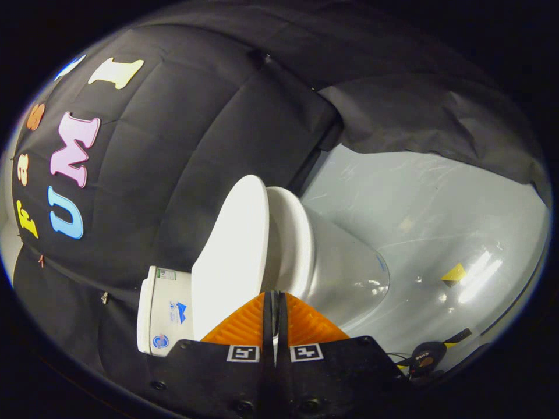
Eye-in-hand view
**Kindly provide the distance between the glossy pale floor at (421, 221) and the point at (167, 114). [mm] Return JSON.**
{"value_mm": 931}

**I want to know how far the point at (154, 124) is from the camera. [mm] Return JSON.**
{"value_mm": 514}

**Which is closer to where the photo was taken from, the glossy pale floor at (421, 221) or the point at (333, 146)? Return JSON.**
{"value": "glossy pale floor at (421, 221)"}

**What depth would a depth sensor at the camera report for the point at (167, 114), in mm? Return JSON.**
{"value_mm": 512}

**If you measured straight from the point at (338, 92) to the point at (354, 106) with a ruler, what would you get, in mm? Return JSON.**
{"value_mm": 93}

